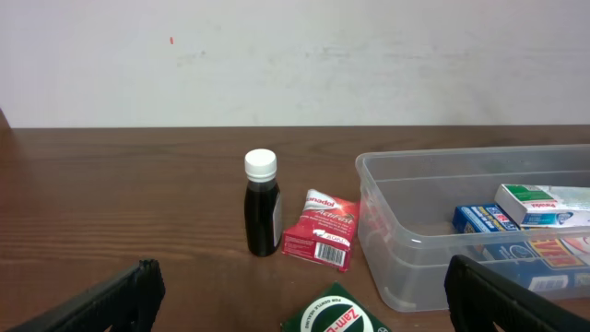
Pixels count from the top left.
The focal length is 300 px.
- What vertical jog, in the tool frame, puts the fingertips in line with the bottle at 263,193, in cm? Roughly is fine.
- 7cm down.
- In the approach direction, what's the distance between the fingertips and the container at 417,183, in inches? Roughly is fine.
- 8in.
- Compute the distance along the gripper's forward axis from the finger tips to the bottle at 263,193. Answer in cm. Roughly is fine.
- 17cm.
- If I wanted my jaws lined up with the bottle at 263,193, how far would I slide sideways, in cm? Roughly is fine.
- 3cm left.
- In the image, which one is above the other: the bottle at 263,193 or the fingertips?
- The bottle at 263,193.
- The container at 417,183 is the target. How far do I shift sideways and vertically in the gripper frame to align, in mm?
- 126mm right and 80mm down.
